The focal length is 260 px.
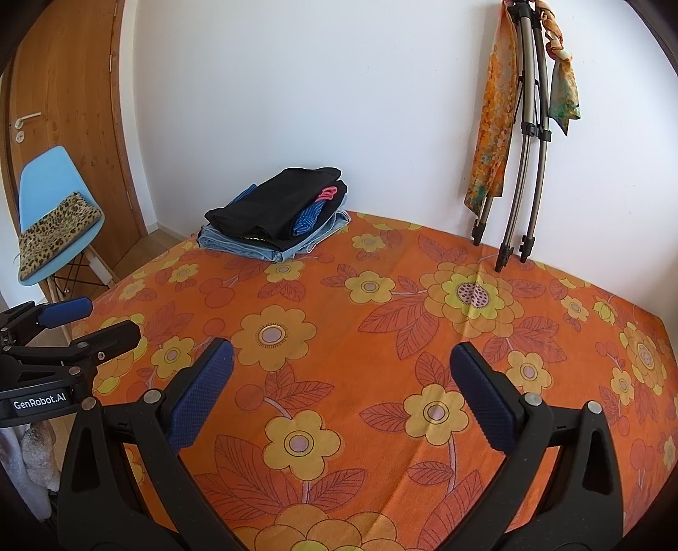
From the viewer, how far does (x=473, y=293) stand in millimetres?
351

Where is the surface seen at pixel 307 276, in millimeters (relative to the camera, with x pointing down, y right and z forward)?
(12, -49, 403)

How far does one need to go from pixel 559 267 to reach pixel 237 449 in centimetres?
60.3

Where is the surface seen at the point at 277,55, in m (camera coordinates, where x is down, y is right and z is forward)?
(-0.525, -0.152, 0.475)

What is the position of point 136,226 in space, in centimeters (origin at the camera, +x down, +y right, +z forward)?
(-28.3, -136.5, 135.9)

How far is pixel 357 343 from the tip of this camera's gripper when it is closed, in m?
0.171

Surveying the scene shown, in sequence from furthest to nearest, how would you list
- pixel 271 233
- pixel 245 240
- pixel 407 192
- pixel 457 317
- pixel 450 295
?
pixel 407 192 > pixel 245 240 > pixel 271 233 > pixel 450 295 > pixel 457 317

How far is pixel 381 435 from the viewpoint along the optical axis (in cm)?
20.0

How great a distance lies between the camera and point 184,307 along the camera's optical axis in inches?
13.71

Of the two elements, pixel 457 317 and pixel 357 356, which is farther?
pixel 457 317

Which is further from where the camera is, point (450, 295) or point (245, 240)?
point (245, 240)

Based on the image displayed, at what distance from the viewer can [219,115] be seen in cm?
67.4

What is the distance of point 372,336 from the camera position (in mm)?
300

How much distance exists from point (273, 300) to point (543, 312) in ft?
1.348

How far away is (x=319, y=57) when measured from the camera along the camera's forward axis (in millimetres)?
439

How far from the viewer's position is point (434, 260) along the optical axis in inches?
16.94

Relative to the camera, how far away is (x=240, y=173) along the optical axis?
759 millimetres

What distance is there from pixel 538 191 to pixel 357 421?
0.446 m

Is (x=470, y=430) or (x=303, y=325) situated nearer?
(x=470, y=430)

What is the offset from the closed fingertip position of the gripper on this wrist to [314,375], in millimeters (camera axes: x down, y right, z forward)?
(75, -27, 127)

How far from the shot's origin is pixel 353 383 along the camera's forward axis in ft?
0.812

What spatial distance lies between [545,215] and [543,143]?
0.452ft

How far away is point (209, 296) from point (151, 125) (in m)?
1.238

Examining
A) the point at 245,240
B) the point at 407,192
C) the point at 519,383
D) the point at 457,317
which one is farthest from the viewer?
the point at 407,192

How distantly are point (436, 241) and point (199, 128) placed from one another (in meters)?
0.878

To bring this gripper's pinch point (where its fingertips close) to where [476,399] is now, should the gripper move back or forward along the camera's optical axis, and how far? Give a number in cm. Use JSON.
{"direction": "back", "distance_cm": 4.9}

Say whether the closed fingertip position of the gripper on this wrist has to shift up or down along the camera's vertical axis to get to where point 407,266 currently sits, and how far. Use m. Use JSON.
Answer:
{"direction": "up", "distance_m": 0.039}
